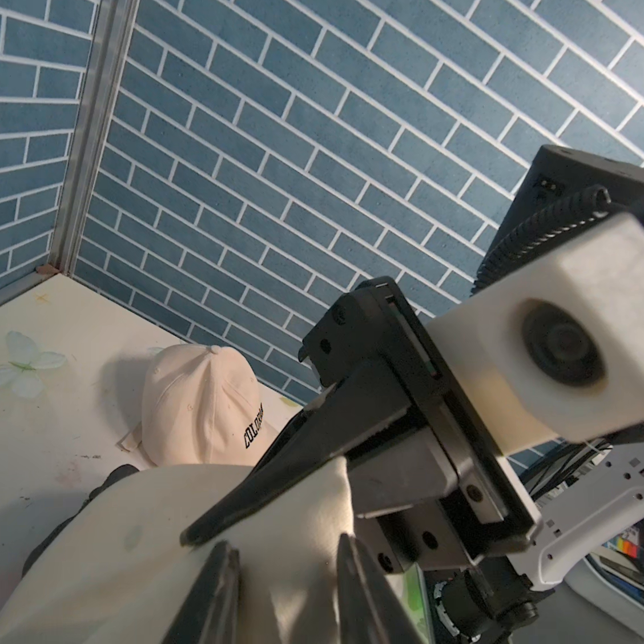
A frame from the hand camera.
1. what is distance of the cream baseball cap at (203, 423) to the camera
48.1 centimeters
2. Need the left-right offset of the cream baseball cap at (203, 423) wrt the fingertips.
10.5 centimeters to the left
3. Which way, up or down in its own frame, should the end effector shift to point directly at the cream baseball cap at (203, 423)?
down
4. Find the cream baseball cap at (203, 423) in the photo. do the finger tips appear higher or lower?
lower
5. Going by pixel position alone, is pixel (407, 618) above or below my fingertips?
below
